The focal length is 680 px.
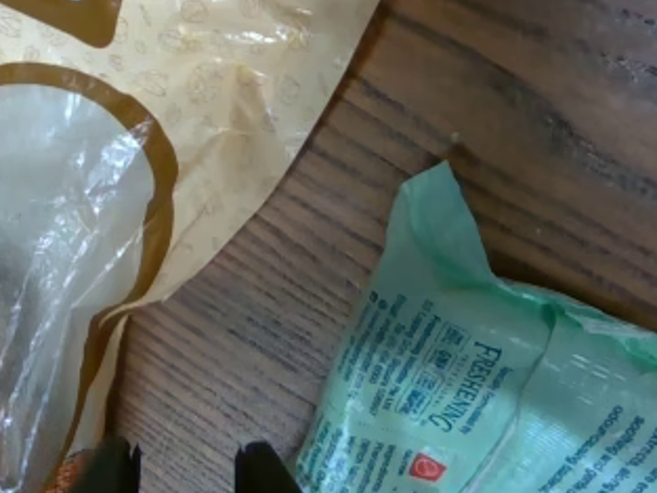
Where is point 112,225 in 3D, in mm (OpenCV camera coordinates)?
(-44, -4, 133)

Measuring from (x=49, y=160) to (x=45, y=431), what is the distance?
59 mm

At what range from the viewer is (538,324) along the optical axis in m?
0.109

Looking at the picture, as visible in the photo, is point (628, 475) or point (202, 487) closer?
point (628, 475)

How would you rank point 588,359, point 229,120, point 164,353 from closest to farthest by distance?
point 588,359
point 229,120
point 164,353

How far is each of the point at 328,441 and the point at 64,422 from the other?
0.195 feet

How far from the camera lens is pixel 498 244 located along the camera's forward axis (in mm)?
137

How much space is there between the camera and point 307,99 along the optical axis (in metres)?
0.127

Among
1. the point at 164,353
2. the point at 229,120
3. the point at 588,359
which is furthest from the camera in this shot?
the point at 164,353

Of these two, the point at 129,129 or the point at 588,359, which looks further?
the point at 129,129

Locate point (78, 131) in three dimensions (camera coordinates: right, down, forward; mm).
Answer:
(-52, -24, 135)

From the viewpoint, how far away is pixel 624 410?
0.108m

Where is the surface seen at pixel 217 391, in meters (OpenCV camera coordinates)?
(-0.026, 0.034, 0.158)

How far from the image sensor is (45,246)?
0.136 metres

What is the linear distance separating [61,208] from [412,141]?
72 mm

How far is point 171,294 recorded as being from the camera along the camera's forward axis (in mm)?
146

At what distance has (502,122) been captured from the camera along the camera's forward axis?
0.433 feet

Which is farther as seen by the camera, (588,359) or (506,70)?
(506,70)

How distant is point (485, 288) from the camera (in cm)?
11.1

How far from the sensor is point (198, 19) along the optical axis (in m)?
0.122

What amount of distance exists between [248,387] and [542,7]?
0.097m

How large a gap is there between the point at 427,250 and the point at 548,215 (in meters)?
0.033
